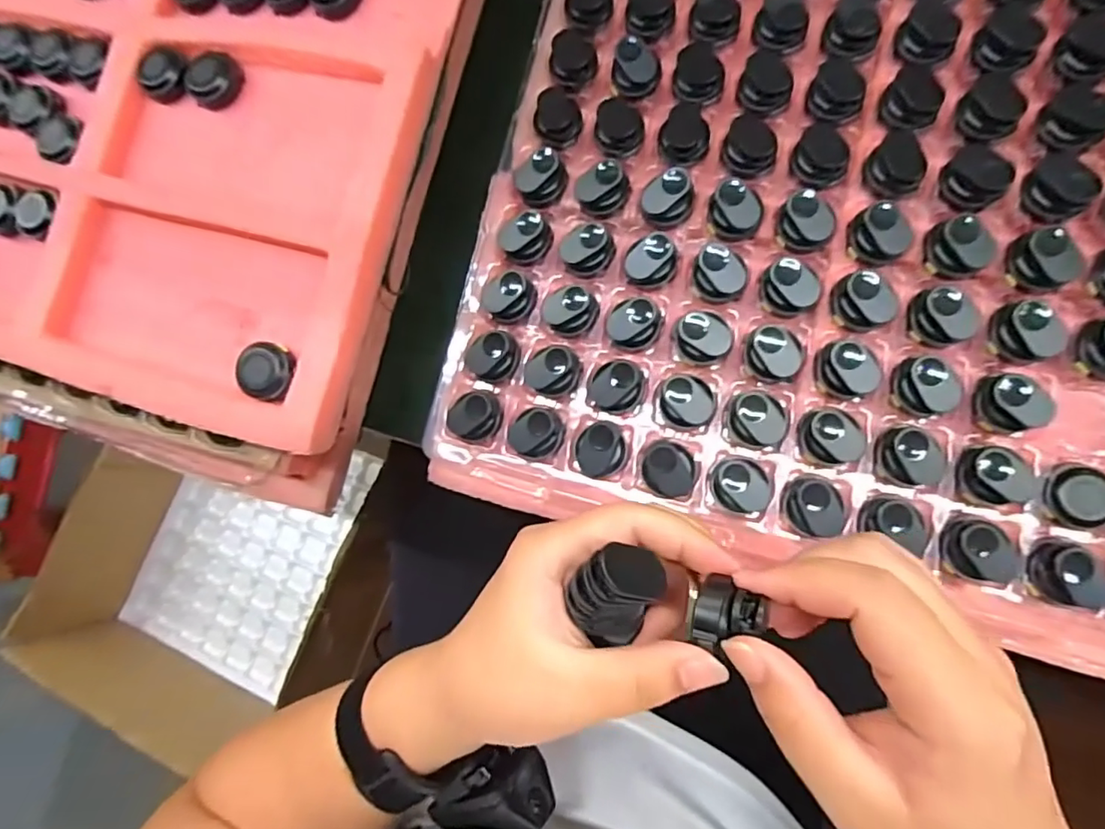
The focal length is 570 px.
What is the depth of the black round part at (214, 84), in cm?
31.8
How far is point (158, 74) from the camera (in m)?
0.32
